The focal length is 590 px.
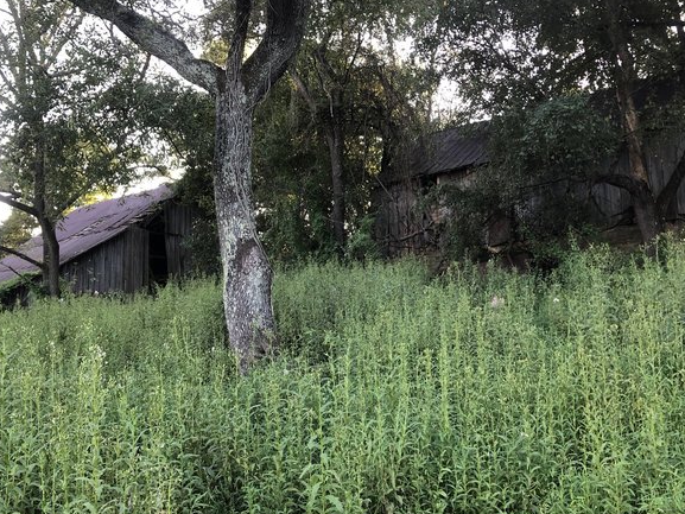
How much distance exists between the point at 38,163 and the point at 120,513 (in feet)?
44.8

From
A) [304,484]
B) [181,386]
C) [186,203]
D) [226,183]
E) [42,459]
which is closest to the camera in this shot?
[42,459]

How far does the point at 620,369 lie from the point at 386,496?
2.40 m

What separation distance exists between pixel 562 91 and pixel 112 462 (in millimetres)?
14302

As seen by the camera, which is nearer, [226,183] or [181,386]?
[181,386]

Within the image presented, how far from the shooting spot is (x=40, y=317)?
957cm

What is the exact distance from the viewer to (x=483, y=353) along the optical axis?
5353 millimetres

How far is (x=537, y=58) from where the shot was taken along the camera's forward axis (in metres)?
14.9

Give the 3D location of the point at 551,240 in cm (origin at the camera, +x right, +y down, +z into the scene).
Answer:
(476, -37, 1388)

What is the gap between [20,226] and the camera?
34.0m

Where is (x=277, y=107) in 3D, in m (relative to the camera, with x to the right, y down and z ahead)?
(-2.17, -4.92, 19.52)

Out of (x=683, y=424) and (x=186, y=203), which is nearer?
(x=683, y=424)

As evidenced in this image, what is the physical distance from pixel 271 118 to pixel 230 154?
11473 mm

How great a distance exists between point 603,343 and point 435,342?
166 cm

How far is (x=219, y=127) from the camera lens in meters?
8.51

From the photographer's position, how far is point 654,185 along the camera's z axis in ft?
55.2

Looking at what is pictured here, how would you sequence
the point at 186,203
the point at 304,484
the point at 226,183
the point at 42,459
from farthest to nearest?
the point at 186,203 > the point at 226,183 > the point at 304,484 > the point at 42,459

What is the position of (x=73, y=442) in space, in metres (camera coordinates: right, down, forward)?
(-1.62, 1.11, 3.42)

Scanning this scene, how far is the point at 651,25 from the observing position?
1508 cm

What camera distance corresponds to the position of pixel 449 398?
4.63m

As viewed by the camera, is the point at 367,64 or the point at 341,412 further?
the point at 367,64

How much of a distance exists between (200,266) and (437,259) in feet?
31.9

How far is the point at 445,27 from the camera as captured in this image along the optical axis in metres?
15.0
